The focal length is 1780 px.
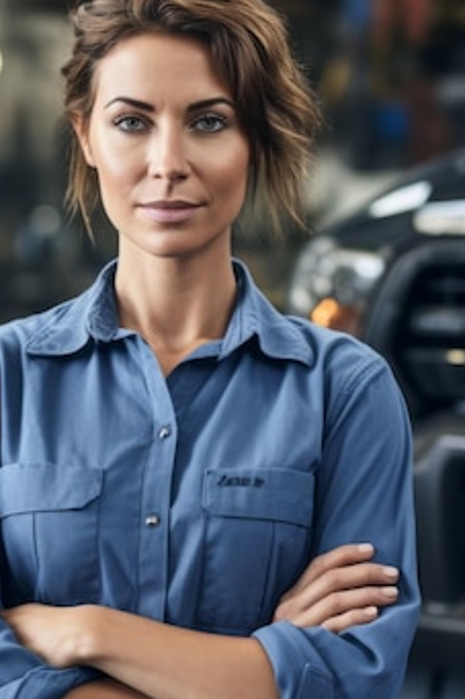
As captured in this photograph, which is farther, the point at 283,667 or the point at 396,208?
the point at 396,208

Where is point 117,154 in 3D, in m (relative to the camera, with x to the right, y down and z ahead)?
(-0.10, -0.16, 1.48)

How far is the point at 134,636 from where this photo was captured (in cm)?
145

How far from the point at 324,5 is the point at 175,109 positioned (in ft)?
27.6

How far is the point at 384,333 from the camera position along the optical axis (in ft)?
11.7

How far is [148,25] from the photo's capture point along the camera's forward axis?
4.82ft

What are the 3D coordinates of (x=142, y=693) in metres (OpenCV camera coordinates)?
(-0.07, 0.29, 1.47)

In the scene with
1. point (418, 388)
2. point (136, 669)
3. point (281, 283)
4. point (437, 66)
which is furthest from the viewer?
point (281, 283)

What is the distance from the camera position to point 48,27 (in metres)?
14.3

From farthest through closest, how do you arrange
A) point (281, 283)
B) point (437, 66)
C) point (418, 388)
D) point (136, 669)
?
1. point (281, 283)
2. point (437, 66)
3. point (418, 388)
4. point (136, 669)

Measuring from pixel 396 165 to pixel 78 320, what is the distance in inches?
314

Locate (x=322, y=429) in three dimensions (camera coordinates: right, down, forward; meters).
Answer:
(0.08, 0.07, 1.55)

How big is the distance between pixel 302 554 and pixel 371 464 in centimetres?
10

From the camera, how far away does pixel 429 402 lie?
3.62 meters

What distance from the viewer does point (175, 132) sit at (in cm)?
146

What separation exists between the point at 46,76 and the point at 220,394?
12.9 metres

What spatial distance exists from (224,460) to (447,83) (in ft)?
18.4

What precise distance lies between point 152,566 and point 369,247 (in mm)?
2263

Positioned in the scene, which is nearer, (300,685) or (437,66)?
(300,685)

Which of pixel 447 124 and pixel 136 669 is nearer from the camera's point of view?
pixel 136 669

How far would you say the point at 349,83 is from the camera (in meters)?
8.71

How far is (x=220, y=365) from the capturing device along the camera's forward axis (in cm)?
155

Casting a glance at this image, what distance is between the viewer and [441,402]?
361 cm
